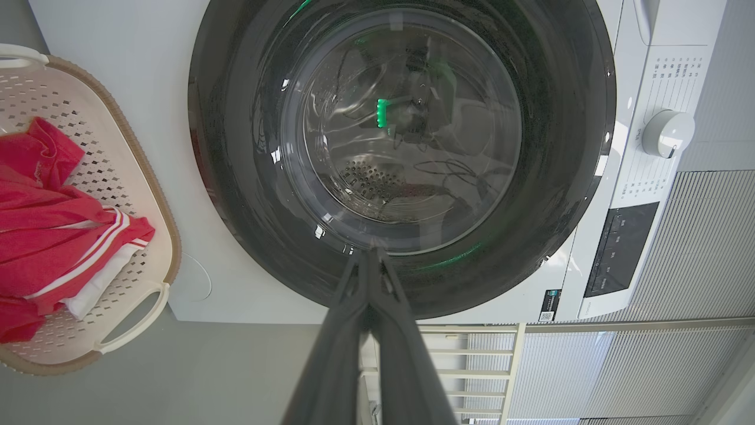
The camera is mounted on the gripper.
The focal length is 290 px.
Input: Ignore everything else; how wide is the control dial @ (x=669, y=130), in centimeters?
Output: About 5 centimeters, judging by the image.
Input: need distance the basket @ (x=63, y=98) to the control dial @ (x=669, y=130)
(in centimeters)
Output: Straight line: 63 centimeters.
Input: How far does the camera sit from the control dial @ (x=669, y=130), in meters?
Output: The depth is 0.28 meters.
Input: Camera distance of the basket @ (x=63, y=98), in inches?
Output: Its depth is about 11 inches.
